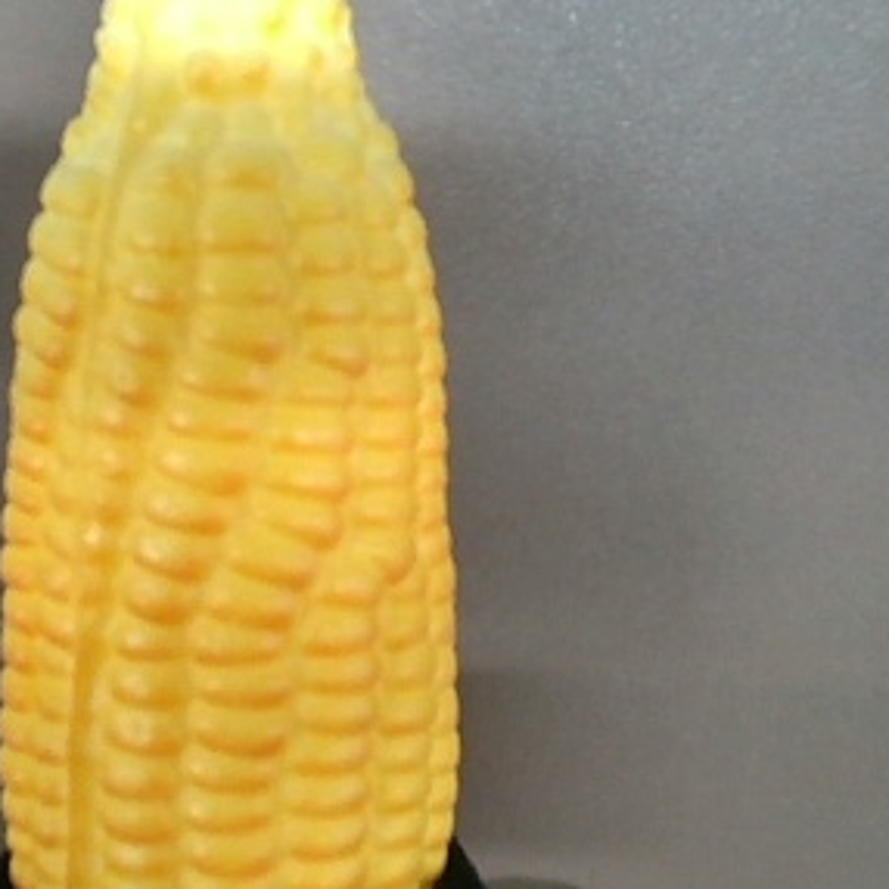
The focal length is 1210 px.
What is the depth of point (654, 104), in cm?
15.1
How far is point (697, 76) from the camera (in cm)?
15.1
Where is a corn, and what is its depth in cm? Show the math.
Pixel: (225, 561)
Endpoints: (10, 460), (446, 460)
Size in the image = 446 - 10 = 436 px
True size ≈ 4.1 cm
Depth = focal length * true size / size in the image = 1210 * 4.1 / 436 = 11.4 cm
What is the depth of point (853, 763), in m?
0.172
